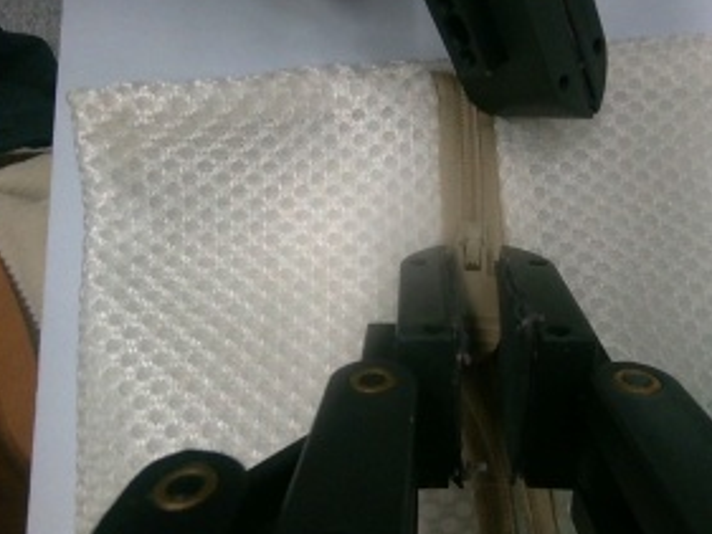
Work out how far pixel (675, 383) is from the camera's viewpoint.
From the viewpoint of this photo, pixel (675, 383) is 6.3 cm away.
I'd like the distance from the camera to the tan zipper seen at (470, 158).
The scene depth at the tan zipper seen at (470, 158) is 11.6 cm.
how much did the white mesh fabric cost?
can't tell from the photo
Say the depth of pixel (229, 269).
The z-distance from the camera to pixel (229, 269) is 11.8 cm.
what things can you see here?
white mesh fabric, a tan zipper, black gripper parts, a pale tabletop
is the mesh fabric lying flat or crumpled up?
lying flat
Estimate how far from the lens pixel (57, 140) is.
From the look of it, pixel (57, 140) is 13.2 cm from the camera.
